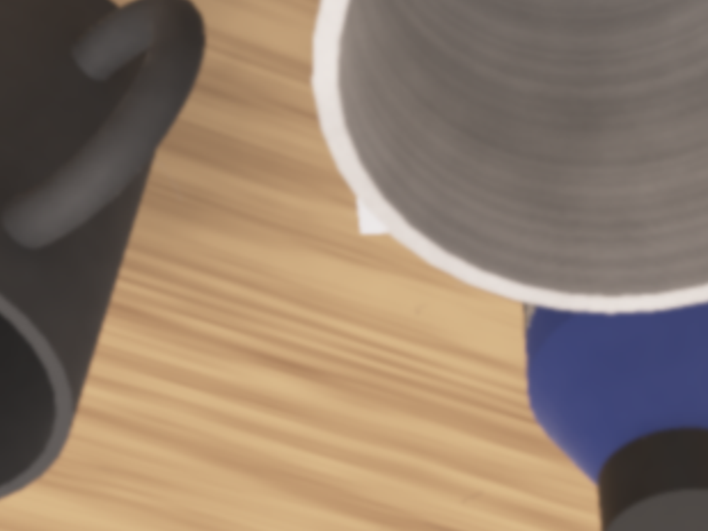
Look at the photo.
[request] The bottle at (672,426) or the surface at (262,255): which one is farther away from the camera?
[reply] The surface at (262,255).
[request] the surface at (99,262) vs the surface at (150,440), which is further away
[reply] The surface at (150,440).
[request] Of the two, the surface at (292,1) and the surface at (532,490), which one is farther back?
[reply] The surface at (532,490).
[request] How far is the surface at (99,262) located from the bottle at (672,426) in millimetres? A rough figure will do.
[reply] 113 millimetres.
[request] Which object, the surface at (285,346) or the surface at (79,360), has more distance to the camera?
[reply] The surface at (285,346).
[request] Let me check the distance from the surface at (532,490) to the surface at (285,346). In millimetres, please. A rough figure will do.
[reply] 95 millimetres.
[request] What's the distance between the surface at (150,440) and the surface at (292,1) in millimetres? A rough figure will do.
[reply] 162 millimetres.
